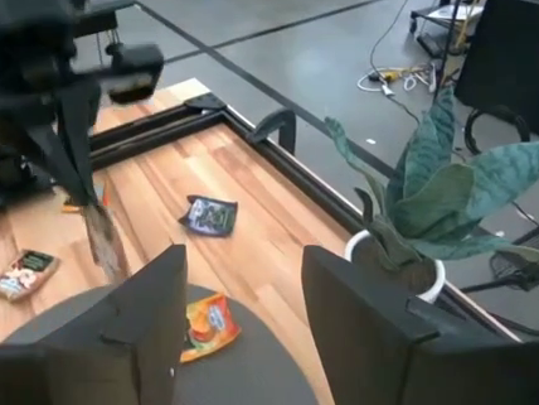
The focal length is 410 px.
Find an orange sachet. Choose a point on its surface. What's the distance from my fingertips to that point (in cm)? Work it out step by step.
Where the fingertips would meet: pixel (250, 262), depth ≈ 10.9 cm
Orange sachet: pixel (208, 323), depth ≈ 44.0 cm
Forward = object depth − fingertip depth = 44.0 − 10.9 = 33.1 cm
Right of the fingertips ≈ -1.3 cm
Down from the fingertips ≈ 12.2 cm
Total distance = √(forward² + right² + down²) = √(33.1² + (-1.3)² + 12.2²) = 35.3 cm
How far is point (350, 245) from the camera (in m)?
0.42
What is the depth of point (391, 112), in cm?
226.7
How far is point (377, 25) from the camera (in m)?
3.15
